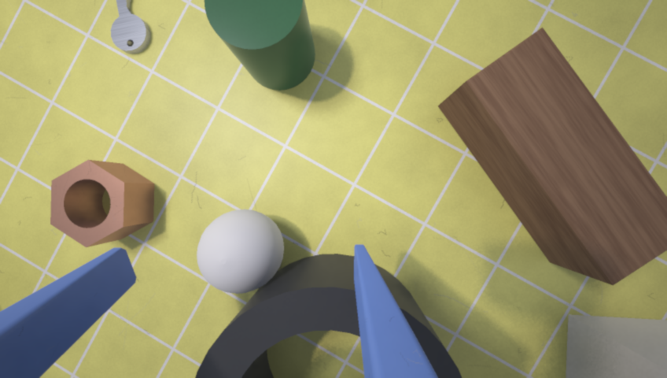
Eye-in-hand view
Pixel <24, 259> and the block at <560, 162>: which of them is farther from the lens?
pixel <24, 259>
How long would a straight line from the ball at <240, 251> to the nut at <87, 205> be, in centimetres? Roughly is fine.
approximately 10 centimetres
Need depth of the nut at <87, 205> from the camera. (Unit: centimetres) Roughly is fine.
approximately 14 centimetres
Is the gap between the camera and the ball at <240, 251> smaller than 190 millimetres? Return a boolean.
true
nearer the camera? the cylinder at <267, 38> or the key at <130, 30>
the cylinder
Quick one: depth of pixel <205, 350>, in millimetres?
approximately 145 millimetres
